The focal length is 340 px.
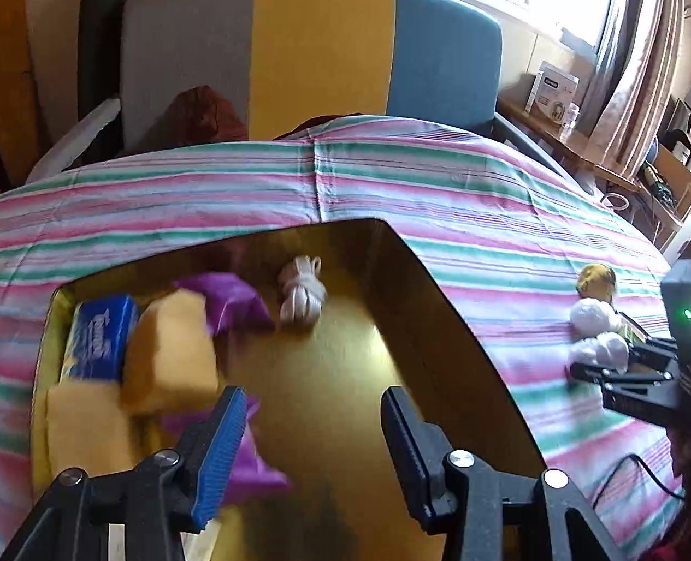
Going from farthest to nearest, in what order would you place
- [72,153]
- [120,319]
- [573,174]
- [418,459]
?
[573,174], [72,153], [120,319], [418,459]

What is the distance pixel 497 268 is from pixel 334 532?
1.022 ft

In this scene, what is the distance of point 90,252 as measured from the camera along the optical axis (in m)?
0.274

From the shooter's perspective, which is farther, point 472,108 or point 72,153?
point 472,108

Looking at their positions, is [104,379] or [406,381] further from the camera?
[406,381]

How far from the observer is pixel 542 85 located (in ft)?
3.102

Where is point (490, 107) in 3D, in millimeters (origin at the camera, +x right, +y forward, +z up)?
(473, 898, 555)

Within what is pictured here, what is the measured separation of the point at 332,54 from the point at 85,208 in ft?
2.385

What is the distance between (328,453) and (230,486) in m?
0.071

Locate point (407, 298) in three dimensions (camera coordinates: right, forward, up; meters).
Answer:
(0.049, 0.261, -0.014)

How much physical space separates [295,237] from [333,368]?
0.104 meters

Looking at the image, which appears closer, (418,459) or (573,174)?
(418,459)

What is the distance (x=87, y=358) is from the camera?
0.553 ft

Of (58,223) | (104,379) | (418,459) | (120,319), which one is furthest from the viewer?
(58,223)

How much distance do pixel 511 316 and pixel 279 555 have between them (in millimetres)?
288

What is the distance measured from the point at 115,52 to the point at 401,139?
864 mm

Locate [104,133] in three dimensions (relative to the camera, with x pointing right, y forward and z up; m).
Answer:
(-0.681, 0.719, 0.446)

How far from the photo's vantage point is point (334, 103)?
831 mm

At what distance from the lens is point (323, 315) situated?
0.266m

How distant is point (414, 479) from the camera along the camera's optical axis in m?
0.069

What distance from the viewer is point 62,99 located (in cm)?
77.9

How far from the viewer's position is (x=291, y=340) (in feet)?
0.804

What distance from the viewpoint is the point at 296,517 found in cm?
16.0
